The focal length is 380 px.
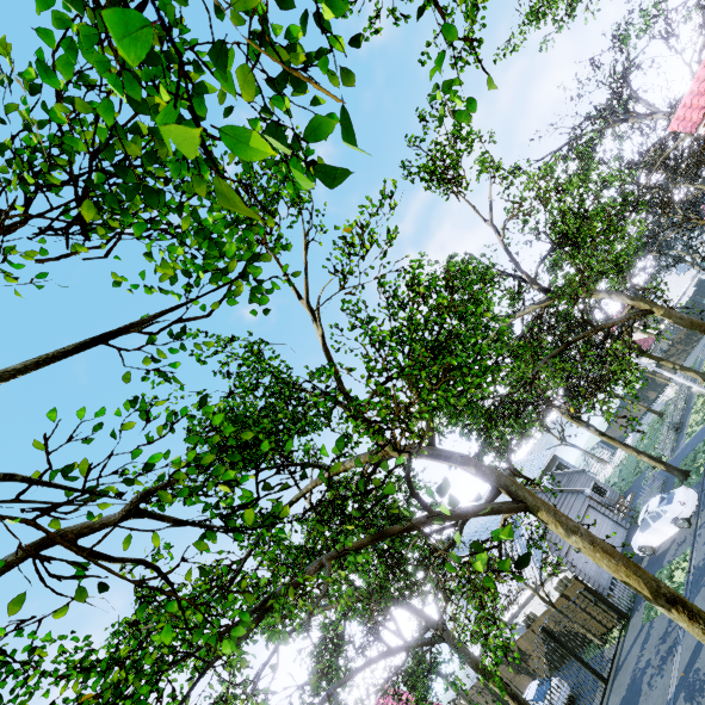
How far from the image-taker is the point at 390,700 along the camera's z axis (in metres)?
21.4

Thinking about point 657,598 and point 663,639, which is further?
point 663,639

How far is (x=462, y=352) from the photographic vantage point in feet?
23.6

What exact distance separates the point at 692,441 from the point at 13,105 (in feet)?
112

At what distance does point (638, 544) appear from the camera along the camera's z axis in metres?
19.7

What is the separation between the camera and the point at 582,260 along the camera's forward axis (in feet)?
40.9

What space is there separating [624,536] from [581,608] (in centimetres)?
680

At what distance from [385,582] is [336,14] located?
15422 millimetres

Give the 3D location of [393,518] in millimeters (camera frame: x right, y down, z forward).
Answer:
(1868, 7627, 17335)

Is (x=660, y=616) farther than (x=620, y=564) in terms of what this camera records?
Yes

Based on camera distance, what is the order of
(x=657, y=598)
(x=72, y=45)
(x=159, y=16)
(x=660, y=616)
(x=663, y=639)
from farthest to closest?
(x=660, y=616)
(x=663, y=639)
(x=657, y=598)
(x=72, y=45)
(x=159, y=16)

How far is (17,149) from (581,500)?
100 ft

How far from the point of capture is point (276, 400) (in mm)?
10618

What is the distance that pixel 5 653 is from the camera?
488cm

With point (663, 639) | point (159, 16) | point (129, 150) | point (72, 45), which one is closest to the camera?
point (159, 16)

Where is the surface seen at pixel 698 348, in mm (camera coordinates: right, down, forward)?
(39245, -343, 42725)

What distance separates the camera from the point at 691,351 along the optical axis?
46.0 metres

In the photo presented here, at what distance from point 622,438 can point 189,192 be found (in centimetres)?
6774

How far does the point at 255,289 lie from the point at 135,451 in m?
1.66

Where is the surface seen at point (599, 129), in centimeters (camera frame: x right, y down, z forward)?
(3167, -2850, 4899)

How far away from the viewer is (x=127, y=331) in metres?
3.49

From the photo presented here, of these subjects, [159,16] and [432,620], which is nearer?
[159,16]

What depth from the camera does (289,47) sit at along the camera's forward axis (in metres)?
2.56
